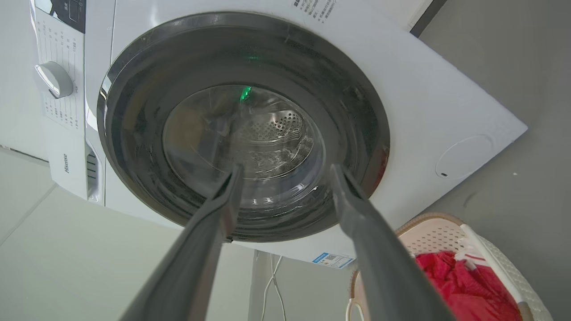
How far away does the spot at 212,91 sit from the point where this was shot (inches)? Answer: 13.3 inches
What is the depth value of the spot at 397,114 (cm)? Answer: 37.4 centimeters
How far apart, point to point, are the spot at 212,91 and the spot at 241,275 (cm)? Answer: 135.5 centimeters
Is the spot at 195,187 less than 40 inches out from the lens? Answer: yep
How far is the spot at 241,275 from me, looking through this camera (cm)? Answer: 138.5 centimeters
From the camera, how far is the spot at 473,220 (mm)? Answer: 461 millimeters
